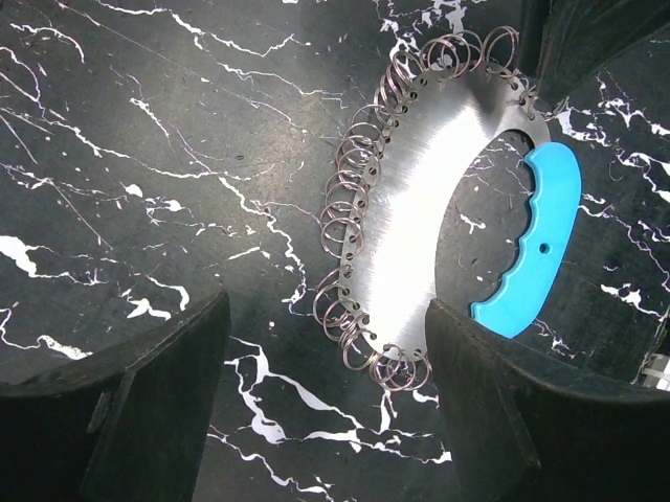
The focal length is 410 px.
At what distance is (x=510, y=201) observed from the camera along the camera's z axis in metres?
0.232

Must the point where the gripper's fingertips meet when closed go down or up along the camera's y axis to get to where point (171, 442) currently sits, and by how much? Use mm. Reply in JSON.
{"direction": "down", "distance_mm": 26}

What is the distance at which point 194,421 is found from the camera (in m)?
0.113

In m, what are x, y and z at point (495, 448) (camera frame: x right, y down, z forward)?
(0.035, 0.040, 0.084)

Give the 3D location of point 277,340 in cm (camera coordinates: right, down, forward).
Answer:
(-2.7, 4.7, 22.2)

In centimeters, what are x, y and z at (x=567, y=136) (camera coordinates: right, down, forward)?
(13.8, -6.8, 23.4)

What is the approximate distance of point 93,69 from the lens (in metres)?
0.213

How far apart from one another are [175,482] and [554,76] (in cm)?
20.5

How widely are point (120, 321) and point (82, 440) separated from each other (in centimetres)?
16.9

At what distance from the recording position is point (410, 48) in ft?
0.741

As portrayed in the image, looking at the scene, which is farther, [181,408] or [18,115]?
[18,115]

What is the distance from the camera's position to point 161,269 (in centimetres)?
21.7

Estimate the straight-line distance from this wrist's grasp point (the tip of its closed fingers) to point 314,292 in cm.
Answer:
7.4

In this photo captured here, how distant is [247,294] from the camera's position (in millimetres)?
221

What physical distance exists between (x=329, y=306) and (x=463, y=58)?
6.21 inches

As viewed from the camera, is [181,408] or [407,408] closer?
[181,408]

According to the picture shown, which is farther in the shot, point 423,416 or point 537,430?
point 423,416

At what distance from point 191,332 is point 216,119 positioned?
0.144 metres

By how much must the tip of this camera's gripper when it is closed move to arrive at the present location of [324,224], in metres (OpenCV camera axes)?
(0.000, -0.035, 0.074)

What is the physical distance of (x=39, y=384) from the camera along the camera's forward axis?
0.069 metres

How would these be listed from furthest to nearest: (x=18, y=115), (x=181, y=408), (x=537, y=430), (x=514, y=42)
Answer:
(x=514, y=42), (x=18, y=115), (x=181, y=408), (x=537, y=430)

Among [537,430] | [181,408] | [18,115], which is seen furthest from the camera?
[18,115]

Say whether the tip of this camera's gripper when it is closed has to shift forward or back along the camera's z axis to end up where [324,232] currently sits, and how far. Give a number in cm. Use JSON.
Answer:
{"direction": "forward", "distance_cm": 7.4}

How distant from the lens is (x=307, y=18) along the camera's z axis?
221 millimetres

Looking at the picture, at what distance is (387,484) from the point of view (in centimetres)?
22.9

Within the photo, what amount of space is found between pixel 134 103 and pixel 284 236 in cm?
10.6

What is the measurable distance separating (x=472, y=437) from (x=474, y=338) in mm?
24
